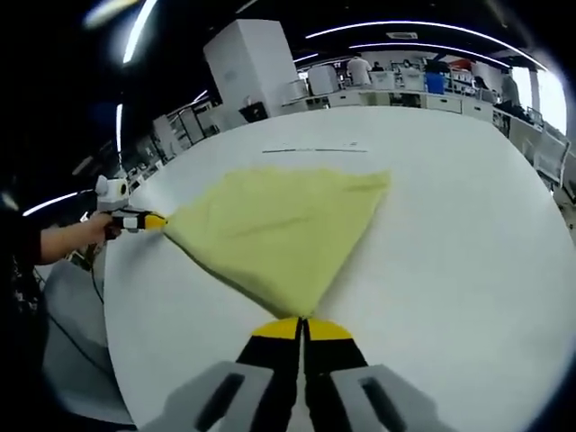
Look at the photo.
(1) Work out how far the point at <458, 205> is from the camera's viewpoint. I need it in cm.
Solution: approximately 16.9 cm
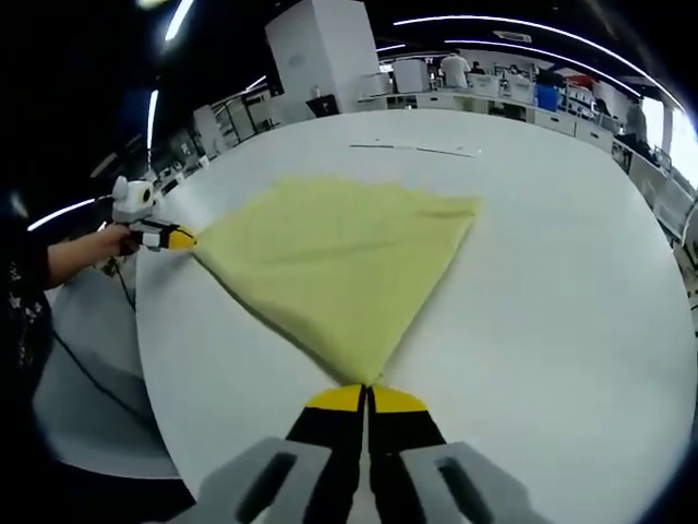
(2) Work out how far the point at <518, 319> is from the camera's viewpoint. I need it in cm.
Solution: approximately 13.3 cm
